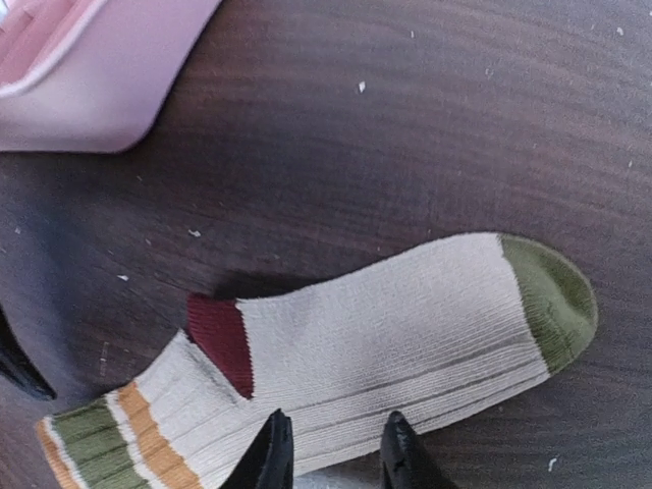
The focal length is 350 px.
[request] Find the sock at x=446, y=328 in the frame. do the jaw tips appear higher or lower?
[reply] The jaw tips are lower in the frame.
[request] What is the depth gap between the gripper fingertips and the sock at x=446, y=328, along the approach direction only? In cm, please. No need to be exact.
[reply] 4 centimeters forward.
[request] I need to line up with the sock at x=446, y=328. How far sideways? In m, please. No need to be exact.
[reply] About 0.04 meters to the right, I think.
